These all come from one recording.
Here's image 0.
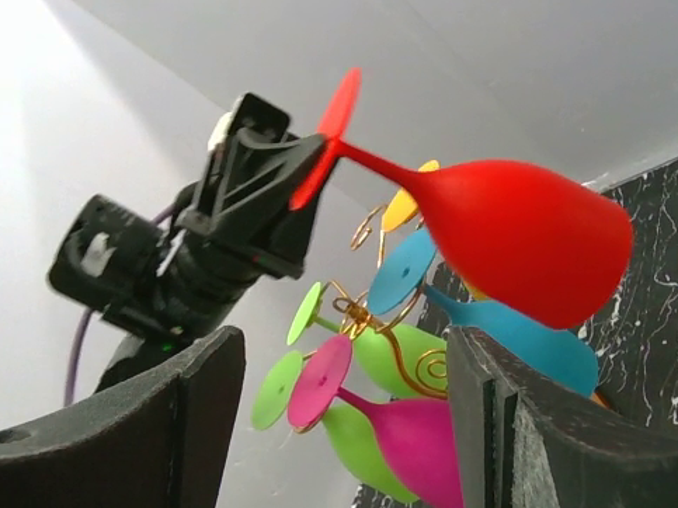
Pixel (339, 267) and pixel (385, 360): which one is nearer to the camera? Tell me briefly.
pixel (385, 360)
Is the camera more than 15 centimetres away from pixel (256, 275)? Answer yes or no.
Yes
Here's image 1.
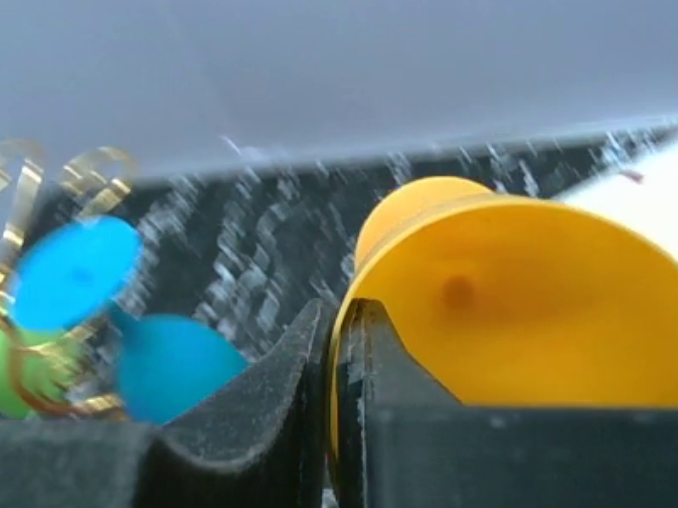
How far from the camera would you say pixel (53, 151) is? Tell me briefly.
Approximately 102.8 centimetres.
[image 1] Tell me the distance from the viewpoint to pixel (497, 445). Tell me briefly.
3.3 centimetres.
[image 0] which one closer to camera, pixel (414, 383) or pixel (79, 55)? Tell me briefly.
Should be pixel (414, 383).
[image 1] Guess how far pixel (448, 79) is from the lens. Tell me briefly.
Roughly 77.1 centimetres from the viewpoint.
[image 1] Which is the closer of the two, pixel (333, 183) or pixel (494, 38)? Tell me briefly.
Pixel (494, 38) is closer to the camera.
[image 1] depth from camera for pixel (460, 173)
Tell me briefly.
Roughly 78.4 centimetres.
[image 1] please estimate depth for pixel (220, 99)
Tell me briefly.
Maybe 87.3 centimetres.
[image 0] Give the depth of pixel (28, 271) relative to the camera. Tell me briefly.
It's 82.9 centimetres away.
